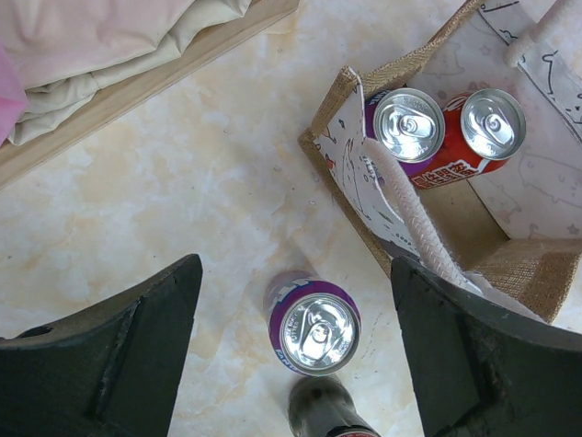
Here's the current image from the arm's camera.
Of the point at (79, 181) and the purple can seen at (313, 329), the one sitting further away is the point at (79, 181).
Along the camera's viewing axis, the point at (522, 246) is 0.33 meters out.
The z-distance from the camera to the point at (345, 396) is 0.31 meters.
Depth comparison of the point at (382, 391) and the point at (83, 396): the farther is the point at (382, 391).
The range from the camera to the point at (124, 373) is 0.09 meters.
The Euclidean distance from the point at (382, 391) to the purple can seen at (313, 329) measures 0.17 meters.
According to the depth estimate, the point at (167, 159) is 0.34 meters from the camera.
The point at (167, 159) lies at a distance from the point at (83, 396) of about 0.30 meters.
